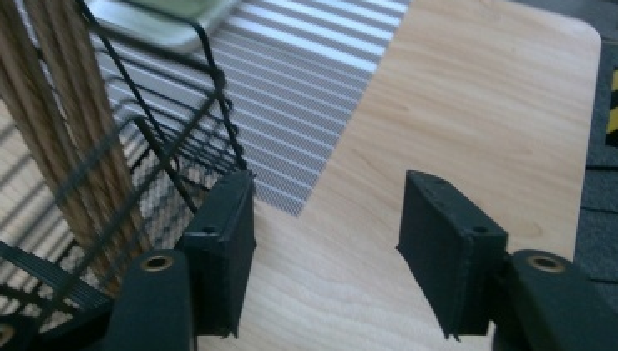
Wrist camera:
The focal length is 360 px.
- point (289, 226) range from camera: 24.8 cm
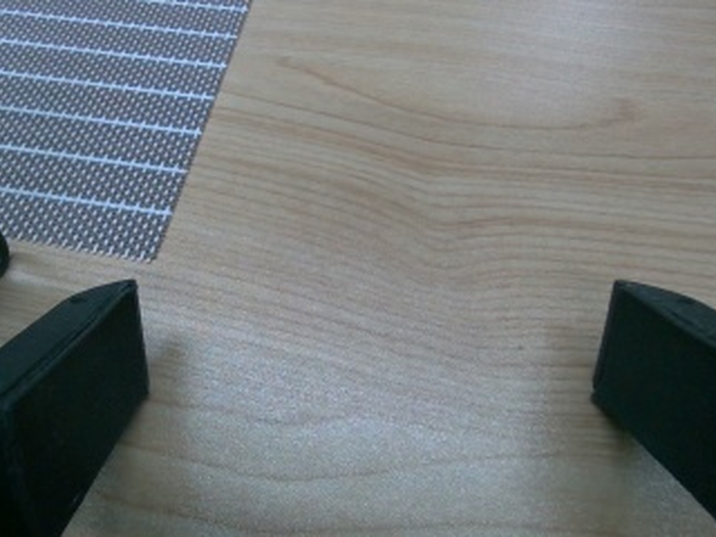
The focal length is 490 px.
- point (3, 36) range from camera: 13.8 cm
